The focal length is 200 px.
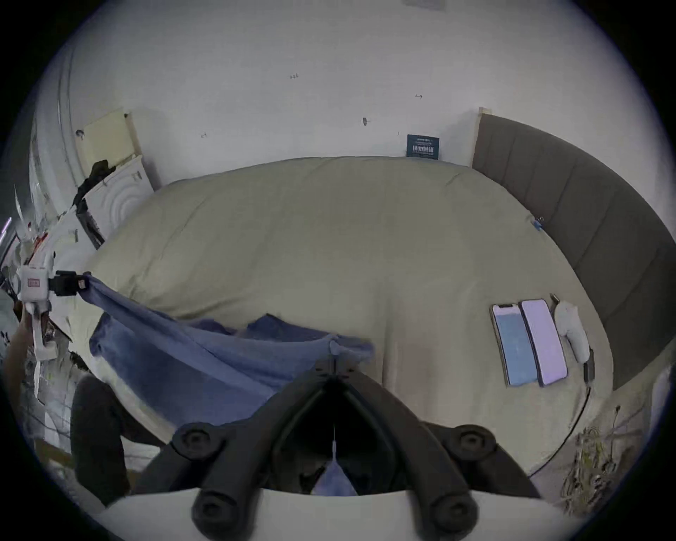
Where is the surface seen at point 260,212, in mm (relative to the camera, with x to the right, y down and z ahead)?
(-219, -164, 519)

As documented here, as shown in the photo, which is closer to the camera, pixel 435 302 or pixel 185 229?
pixel 435 302

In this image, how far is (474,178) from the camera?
0.625 meters

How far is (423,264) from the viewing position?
344 millimetres

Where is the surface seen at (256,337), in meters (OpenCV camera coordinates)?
(-0.116, 0.096, 0.261)

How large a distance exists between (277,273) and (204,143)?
4.012 ft

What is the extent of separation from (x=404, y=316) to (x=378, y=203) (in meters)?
0.334

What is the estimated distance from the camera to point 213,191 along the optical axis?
0.719 m

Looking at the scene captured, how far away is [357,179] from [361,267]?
1.373 ft

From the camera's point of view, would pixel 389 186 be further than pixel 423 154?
No

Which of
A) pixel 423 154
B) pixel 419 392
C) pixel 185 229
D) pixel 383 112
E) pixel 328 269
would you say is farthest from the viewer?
pixel 423 154

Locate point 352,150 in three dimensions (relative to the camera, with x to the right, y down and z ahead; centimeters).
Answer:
(7.8, -63.7, 93.7)

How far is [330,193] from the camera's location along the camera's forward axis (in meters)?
0.568

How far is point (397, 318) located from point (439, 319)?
0.066 m

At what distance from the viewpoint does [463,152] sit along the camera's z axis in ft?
2.718

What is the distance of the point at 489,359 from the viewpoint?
21.6cm

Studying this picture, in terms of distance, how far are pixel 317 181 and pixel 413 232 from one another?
0.409 meters

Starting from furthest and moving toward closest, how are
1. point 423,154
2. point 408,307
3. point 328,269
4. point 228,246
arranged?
1. point 423,154
2. point 228,246
3. point 328,269
4. point 408,307

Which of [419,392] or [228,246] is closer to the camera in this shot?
[419,392]

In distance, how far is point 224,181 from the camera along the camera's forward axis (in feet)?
2.625

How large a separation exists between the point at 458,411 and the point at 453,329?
0.119 meters

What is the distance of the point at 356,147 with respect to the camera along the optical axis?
92.1 centimetres

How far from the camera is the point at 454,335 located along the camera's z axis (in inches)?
9.86
